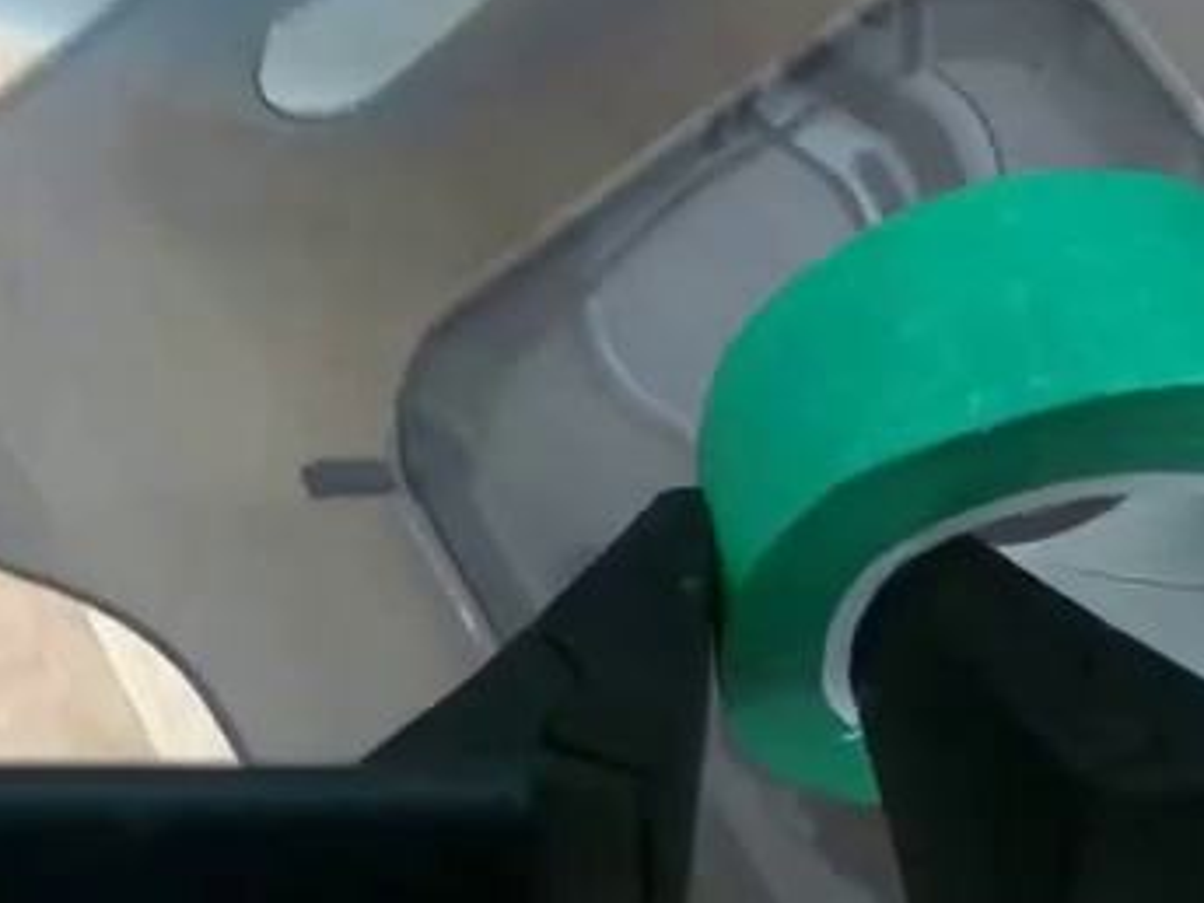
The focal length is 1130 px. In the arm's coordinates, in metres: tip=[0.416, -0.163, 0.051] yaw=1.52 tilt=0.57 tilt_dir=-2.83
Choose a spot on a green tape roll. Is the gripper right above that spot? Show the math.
Green tape roll: at (1076, 456)
Where the gripper would land: (768, 522)
Offset right in the image: about 0.026 m
Offset up in the image: about 0.005 m
Image right, in the arm's axes = (cos(yaw), sin(yaw)) = (cos(1.52), sin(1.52)) = (0.051, 0.999)
Image up, in the arm's axes = (-sin(yaw), cos(yaw)) = (-0.999, 0.051)
Move = offset right * image right + offset up * image up = 0.026 * (0.051, 0.999) + 0.005 * (-0.999, 0.051) = (-0.004, 0.026) m
New position = tip + move = (0.416, -0.163) + (-0.004, 0.026) = (0.412, -0.137) m
Length of the move = sqrt((-0.004)^2 + 0.026^2) = 0.026 m
Lined up (within 0.02 m)? 0.026 >= 0.02, so no
